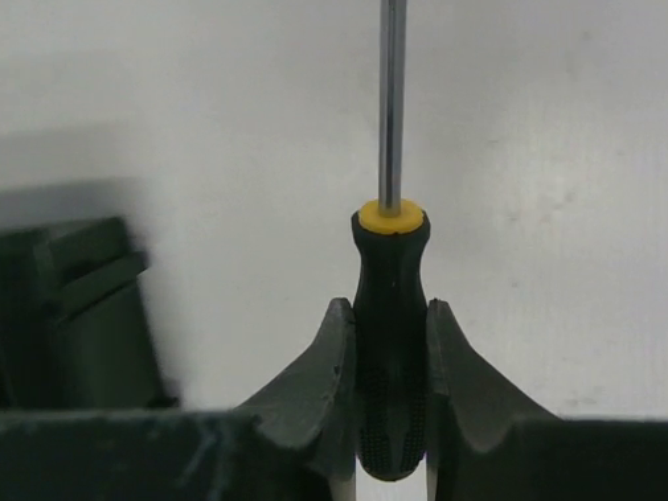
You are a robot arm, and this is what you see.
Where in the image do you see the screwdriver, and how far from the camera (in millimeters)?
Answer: <389, 267>, 126 millimetres
